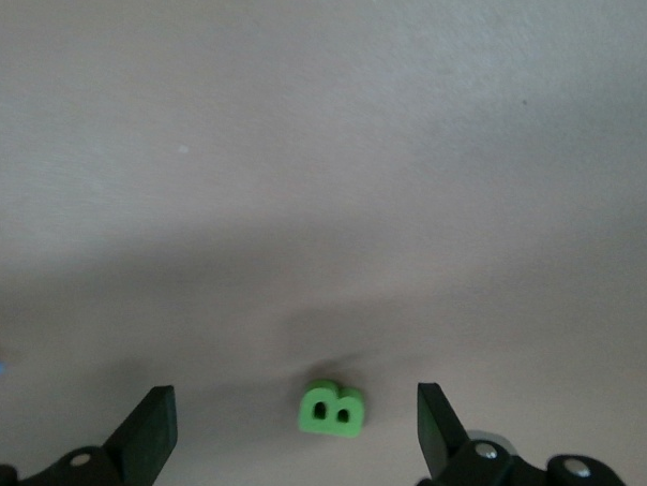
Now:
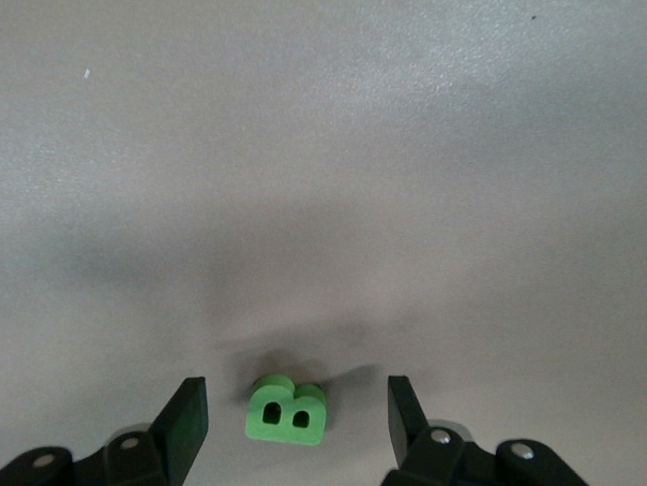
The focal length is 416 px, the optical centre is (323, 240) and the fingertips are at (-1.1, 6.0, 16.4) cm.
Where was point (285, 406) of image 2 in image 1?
[330, 405]
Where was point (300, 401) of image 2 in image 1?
[342, 401]
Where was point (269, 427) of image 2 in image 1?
[317, 422]
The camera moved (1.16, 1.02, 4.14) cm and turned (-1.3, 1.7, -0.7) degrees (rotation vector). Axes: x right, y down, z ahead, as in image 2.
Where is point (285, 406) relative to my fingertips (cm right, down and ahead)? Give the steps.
Same point in image 1: (330, 405)
Lens distortion: small
With the camera's turn undone = (330, 405) rotated by (1.3, -1.7, 0.7) degrees = (316, 394)
Disparity in x = 316 − 285 = 31 px
Pixels from centre = 316 − 323 = -7 px
Depth = (focal length × move right − pixels from centre × move ahead) ÷ disparity = (416 × 1.16 − (-7) × 4.14) ÷ 31 = (482.56 − (-28.98)) ÷ 31 = 511.54 ÷ 31 = 16.5 cm
Right of the camera = (x − centre x) × depth ÷ focal length = (285 − 323) × 16.5 ÷ 416 = -1.5 cm
Down from the camera = (y − centre y) × depth ÷ focal length = (406 − 240) × 16.5 ÷ 416 = 6.6 cm
Offset = (right, down, depth) − fingertips = (-1.5, 6.6, 16.5) − (-1.1, 6.0, 16.4) = (-0.4, 0.6, 0.1) cm
Would closing now pinch that exact spot? yes
